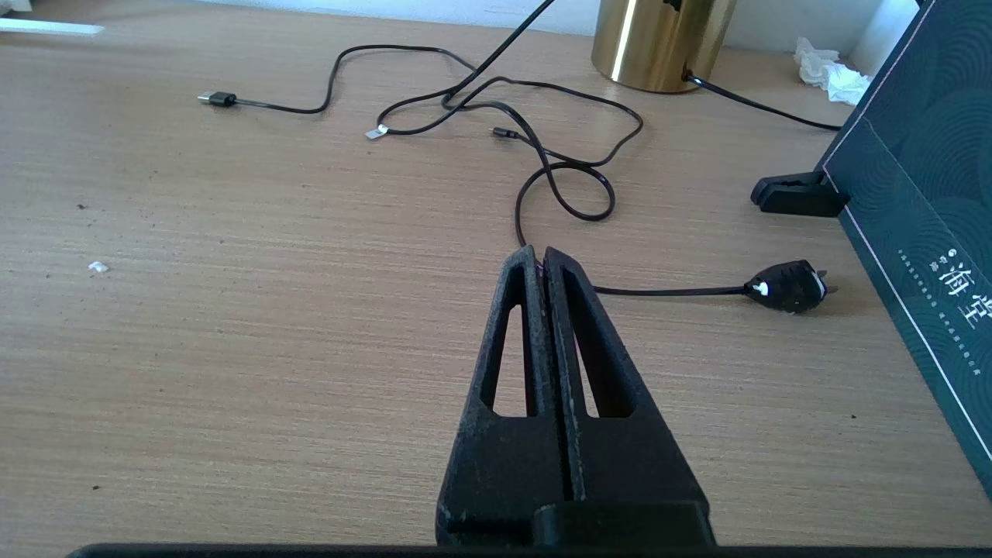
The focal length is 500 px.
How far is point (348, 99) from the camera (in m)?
0.45
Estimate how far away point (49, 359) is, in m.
0.27
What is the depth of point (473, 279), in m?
0.33
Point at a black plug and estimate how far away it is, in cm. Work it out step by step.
Location: (787, 287)
Opposite edges: (756, 300), (824, 275)
Apparent size = √((824 − 756)² + (300 − 275)²) = 72 px
Actual size ≈ 4.8 cm
Depth = focal length × actual size ÷ apparent size = 500 × 4.8 ÷ 72 = 33.3 cm
